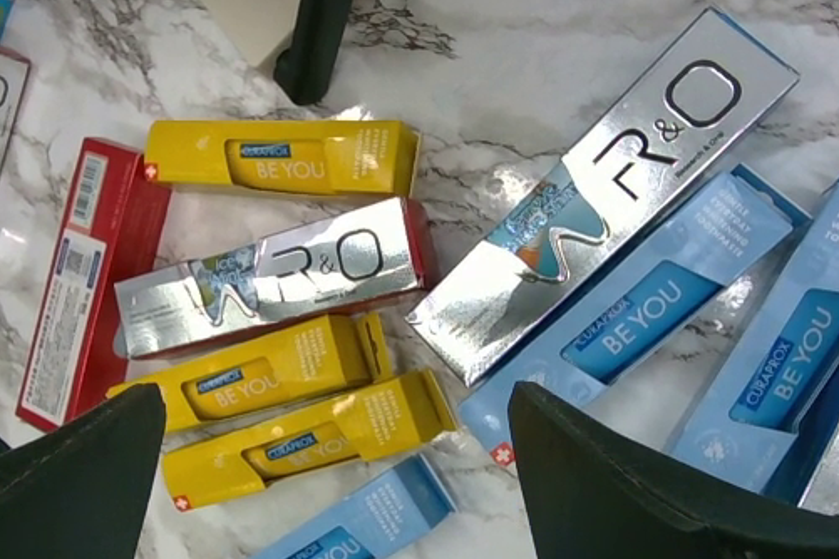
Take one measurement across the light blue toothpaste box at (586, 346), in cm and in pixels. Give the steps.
Actual size ≈ 16.7 cm
Endpoints: (479, 439), (772, 188)
Size in the image = √((772 - 479)² + (439 - 188)²) = 386 px
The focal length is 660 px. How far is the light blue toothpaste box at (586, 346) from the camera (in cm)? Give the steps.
Depth = focal length × actual size / size in the image = 660 × 16.7 / 386 = 28.6 cm
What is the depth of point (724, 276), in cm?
27.4
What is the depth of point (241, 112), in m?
0.40
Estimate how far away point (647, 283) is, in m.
0.29
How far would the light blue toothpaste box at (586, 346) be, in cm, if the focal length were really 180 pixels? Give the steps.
Depth = focal length × actual size / size in the image = 180 × 16.7 / 386 = 7.8 cm
